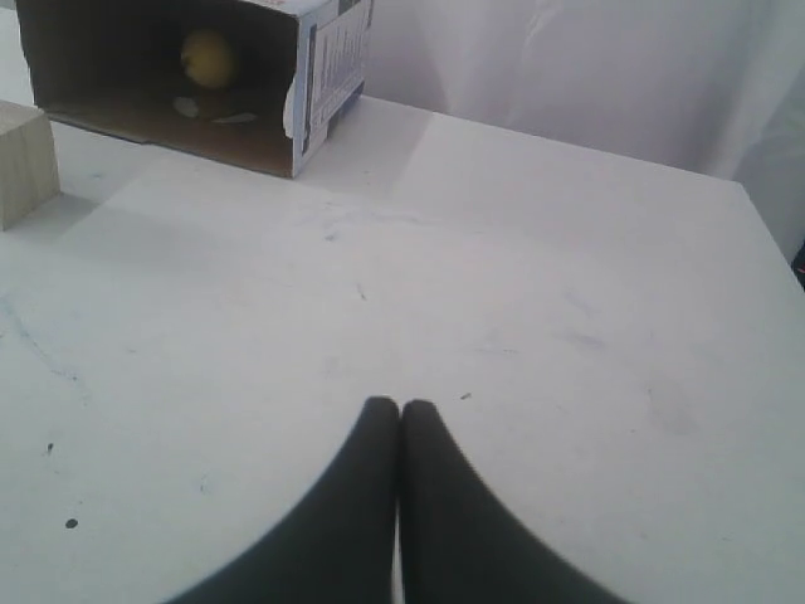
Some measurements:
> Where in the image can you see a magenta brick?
magenta brick not found
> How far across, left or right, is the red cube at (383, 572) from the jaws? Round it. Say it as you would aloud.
not in frame
